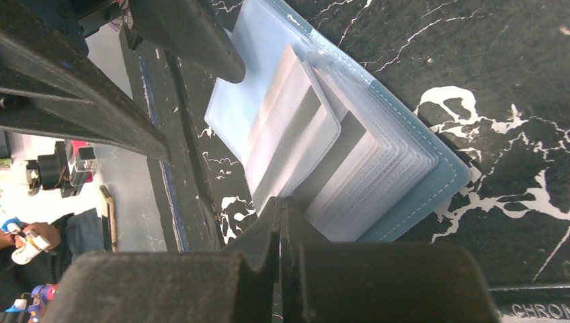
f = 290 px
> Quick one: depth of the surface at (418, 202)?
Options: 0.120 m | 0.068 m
0.120 m
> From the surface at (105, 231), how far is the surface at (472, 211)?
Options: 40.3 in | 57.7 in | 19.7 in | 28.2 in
28.2 in
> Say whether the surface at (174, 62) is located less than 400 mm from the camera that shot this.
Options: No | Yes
Yes
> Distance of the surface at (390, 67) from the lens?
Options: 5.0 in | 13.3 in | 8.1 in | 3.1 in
5.0 in
